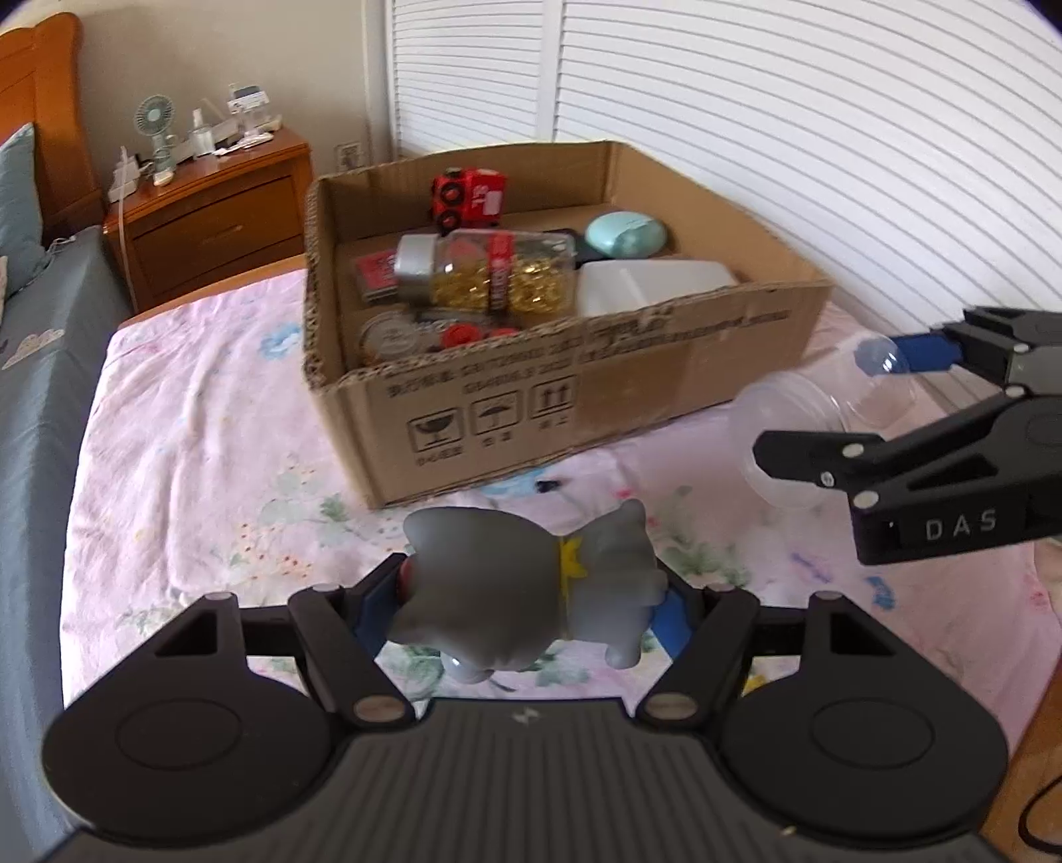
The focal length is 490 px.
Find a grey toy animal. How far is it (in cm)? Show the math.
Pixel: (492, 588)
Edges: (401, 597), (666, 586)
Span in the image = sqrt((666 - 401)^2 + (597 - 586)^2) = 265 px
Physical span: about 6.6 cm
Distance = focal length * physical span / span in the image = 490 * 6.6 / 265 = 12.2 cm
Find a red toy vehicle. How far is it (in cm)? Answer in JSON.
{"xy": [466, 196], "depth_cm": 31.6}
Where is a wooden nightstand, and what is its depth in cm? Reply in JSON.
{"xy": [226, 217], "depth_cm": 82.0}
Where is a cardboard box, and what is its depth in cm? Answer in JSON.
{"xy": [415, 427], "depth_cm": 17.8}
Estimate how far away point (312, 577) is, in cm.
18.7
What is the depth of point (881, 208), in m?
0.352
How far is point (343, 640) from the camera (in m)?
0.076
